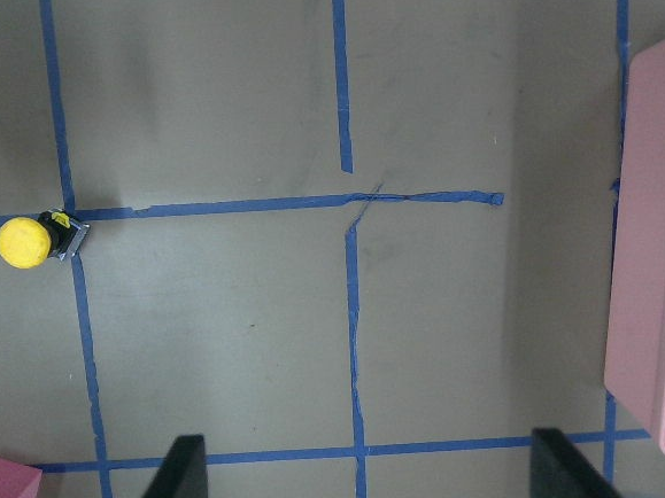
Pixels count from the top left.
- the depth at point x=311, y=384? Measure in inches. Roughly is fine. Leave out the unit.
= 19
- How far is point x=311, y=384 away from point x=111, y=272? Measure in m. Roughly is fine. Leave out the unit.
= 0.21
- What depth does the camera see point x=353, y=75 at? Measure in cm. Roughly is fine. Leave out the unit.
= 45
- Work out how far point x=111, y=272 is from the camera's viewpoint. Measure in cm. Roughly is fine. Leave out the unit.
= 47
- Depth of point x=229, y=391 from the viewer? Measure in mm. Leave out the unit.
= 489
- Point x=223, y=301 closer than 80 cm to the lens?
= Yes
